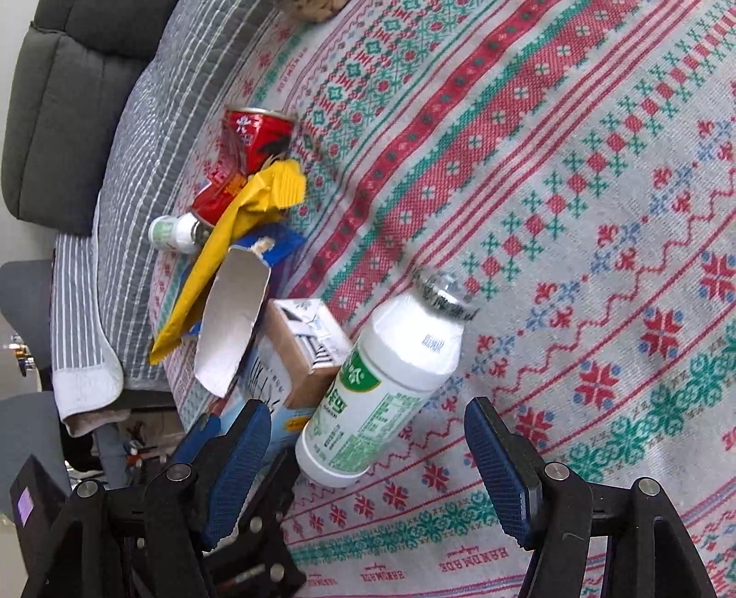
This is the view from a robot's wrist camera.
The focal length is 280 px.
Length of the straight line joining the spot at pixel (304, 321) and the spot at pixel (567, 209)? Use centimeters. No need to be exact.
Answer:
That's roughly 12 centimeters.
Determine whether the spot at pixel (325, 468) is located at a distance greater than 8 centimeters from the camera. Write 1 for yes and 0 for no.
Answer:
1
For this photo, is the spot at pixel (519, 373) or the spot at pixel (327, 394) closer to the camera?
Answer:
The spot at pixel (519, 373) is closest.
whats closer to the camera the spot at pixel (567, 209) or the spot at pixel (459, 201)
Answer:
The spot at pixel (567, 209) is in front.
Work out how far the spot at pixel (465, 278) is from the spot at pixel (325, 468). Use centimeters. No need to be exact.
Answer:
Around 10 centimeters.
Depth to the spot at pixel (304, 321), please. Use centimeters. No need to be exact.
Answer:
It's about 15 centimeters away.
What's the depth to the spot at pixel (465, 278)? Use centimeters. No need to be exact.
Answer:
Roughly 12 centimeters from the viewpoint.
